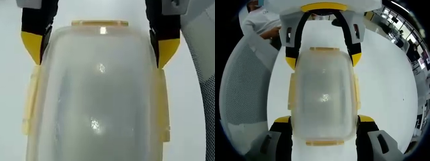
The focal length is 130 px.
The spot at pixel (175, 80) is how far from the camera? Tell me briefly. The camera is 19.5 centimetres from the spot at pixel (175, 80).
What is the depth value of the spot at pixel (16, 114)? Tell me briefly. The spot at pixel (16, 114) sits about 16.4 centimetres away.
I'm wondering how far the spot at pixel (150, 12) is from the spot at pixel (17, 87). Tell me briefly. approx 20.9 centimetres
